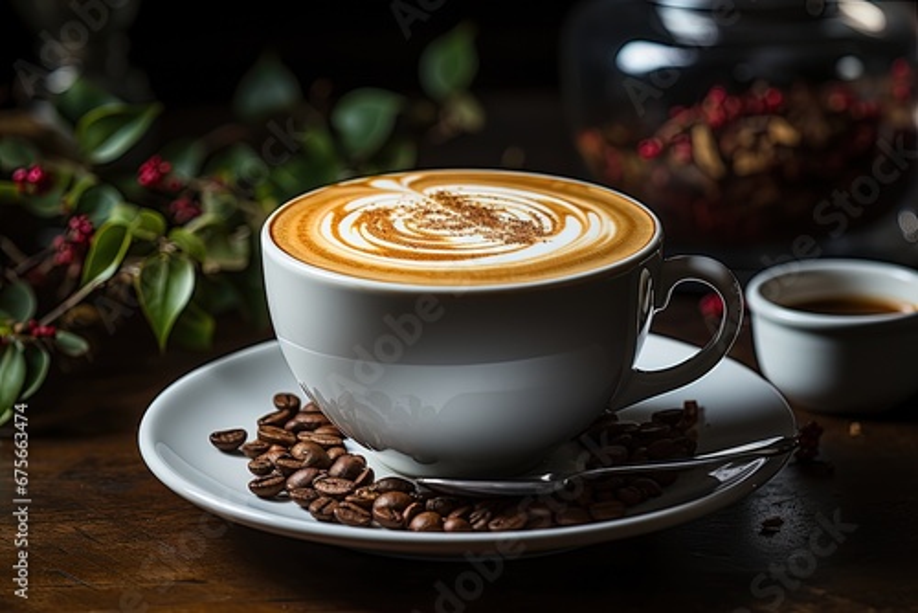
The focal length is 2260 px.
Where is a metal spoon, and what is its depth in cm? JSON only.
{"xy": [606, 470], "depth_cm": 53.5}
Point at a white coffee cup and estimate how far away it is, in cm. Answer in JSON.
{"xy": [478, 331], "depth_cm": 51.5}
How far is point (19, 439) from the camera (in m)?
0.62
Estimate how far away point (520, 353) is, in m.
0.52
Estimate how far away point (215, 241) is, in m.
0.68
